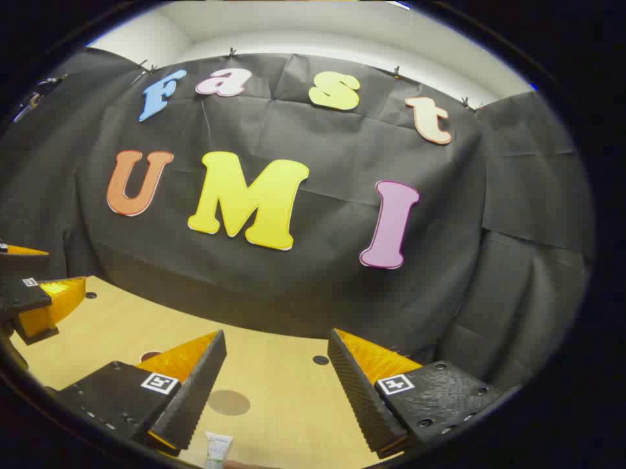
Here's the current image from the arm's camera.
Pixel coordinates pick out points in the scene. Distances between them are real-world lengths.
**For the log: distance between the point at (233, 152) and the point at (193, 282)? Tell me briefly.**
Roughly 516 millimeters in a straight line.

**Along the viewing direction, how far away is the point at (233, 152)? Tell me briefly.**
That's 610 millimeters.

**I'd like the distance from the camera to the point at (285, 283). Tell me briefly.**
Looks like 630 millimeters.

